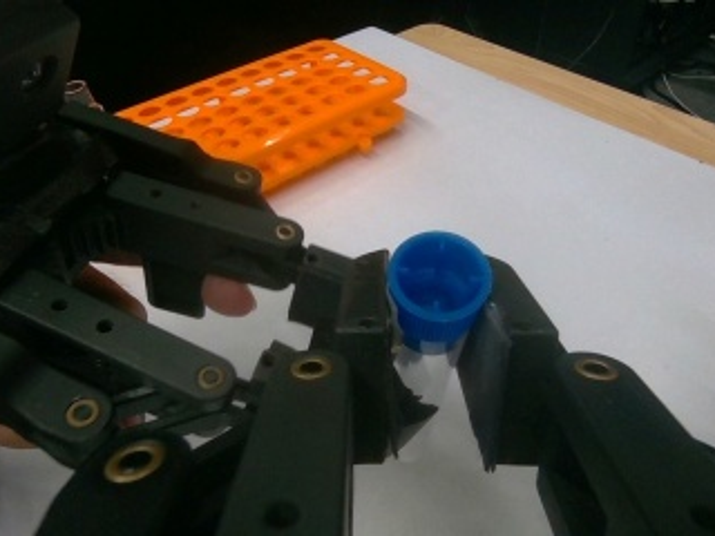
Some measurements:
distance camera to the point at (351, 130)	38.4 centimeters
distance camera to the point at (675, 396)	23.1 centimeters
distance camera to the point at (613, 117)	43.8 centimeters
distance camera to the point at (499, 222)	32.8 centimeters
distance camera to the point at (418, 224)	33.5 centimeters
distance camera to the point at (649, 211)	32.2 centimeters
